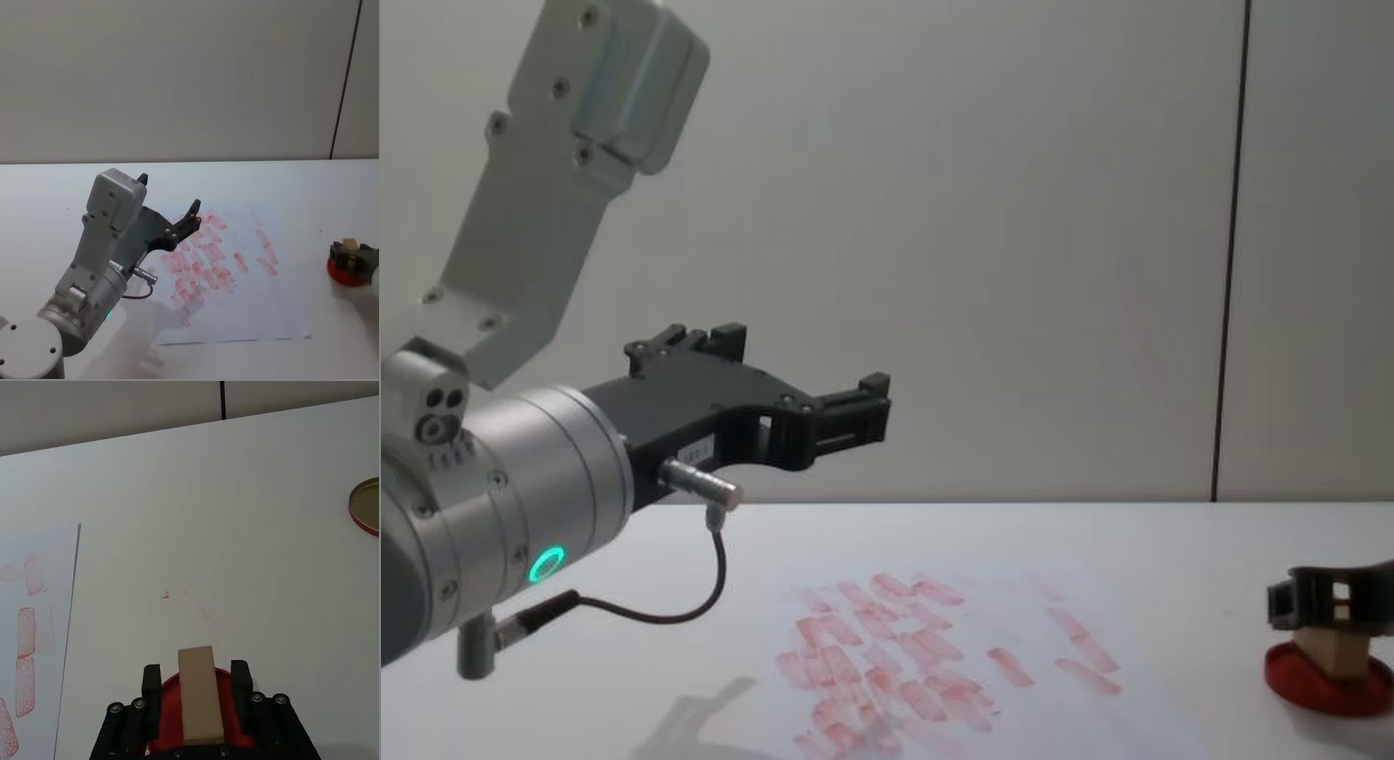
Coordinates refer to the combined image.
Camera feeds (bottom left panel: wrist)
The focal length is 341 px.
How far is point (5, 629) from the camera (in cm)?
24.9
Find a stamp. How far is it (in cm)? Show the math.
Pixel: (201, 704)
Edges: (181, 697), (218, 694)
Size in the image = sqrt((218 - 181)^2 + (697 - 694)^2) = 37 px
True size ≈ 1.7 cm
Depth = focal length * true size / size in the image = 341 * 1.7 / 37 = 15.7 cm
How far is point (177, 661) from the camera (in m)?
0.221
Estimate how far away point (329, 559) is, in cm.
24.7
